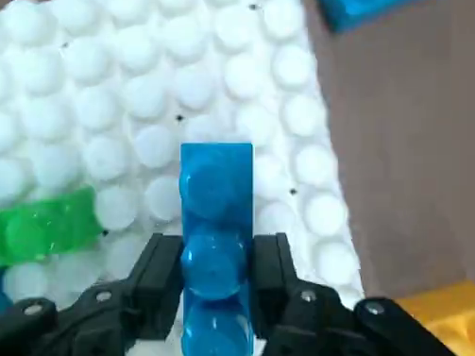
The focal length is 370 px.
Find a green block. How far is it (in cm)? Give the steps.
Pixel: (30, 231)
Edges: (14, 205), (28, 259)
Span in the image = √((28 - 14)² + (259 - 205)²) = 56 px
Actual span ≈ 3.0 cm
Distance = focal length · actual span / span in the image = 370 · 3.0 / 56 = 19.8 cm
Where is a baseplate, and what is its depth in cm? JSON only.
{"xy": [75, 90], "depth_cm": 23.2}
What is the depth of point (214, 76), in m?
0.23
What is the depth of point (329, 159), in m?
0.23
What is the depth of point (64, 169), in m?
0.22
